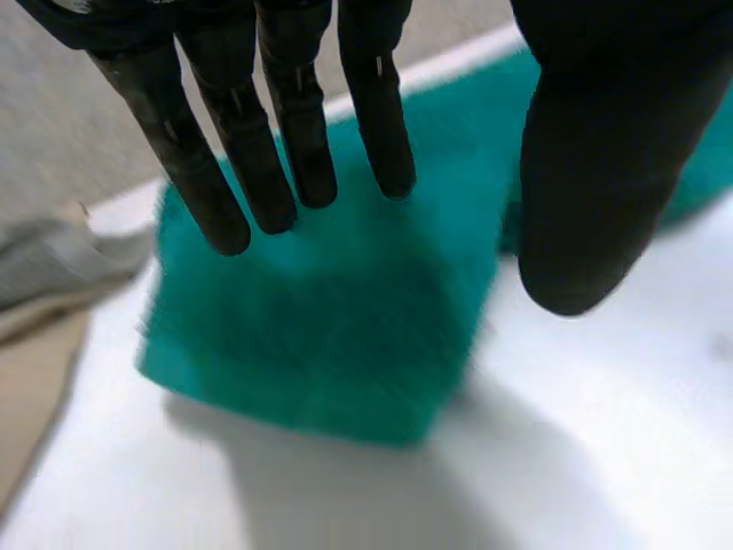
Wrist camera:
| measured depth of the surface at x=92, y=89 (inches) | 23 |
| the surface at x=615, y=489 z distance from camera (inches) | 6 |
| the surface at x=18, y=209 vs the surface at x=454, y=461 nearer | surface at x=454, y=461 |
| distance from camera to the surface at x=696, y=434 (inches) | 6 |
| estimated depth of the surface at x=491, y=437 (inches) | 6 |
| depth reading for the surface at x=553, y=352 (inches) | 7 |
